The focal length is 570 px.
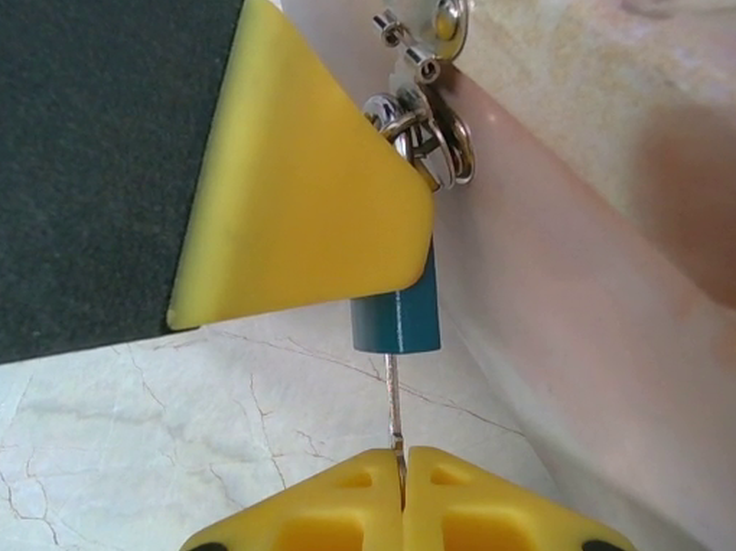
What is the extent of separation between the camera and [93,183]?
53 millimetres

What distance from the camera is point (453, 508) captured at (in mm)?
72

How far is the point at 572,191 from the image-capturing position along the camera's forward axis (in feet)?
0.207

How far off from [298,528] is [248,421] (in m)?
0.115

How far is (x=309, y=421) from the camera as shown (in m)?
0.177

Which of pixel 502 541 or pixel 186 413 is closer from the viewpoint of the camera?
pixel 502 541

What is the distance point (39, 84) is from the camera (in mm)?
51

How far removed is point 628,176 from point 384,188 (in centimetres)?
3.2

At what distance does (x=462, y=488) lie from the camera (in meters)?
0.076

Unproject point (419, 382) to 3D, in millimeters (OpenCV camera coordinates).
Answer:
(16, 32, 172)

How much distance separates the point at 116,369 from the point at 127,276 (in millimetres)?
179

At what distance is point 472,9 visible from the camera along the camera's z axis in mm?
65

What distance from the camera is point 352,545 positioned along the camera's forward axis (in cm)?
7.4

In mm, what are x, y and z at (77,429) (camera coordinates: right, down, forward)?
(-103, 54, 205)

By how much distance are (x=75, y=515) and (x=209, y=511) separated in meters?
0.049

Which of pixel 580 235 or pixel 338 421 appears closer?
pixel 580 235

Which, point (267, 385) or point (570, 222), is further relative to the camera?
point (267, 385)

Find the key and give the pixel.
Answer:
(396, 410)
